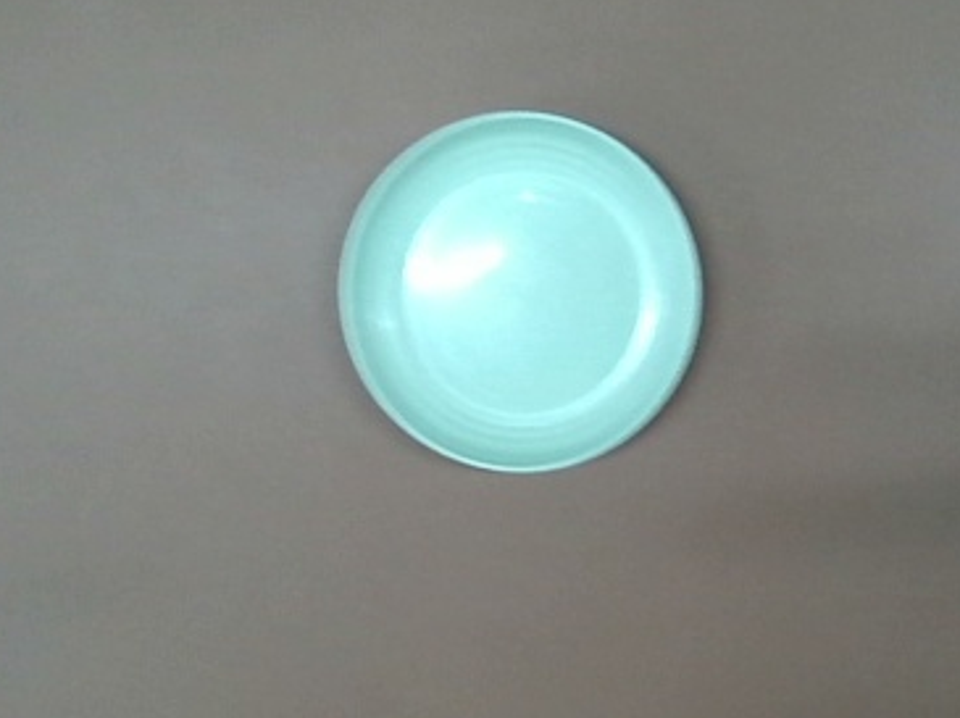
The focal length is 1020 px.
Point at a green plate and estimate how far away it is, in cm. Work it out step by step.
Pixel: (522, 266)
Edge pixels: (340, 291), (700, 291)
Span in pixels = 700 - 340 = 360 px
Actual span ≈ 20.2 cm
Distance = focal length · actual span / span in pixels = 1020 · 20.2 / 360 = 57.2 cm
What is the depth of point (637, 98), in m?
0.57
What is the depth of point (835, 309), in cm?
58.7
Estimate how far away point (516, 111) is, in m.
0.56
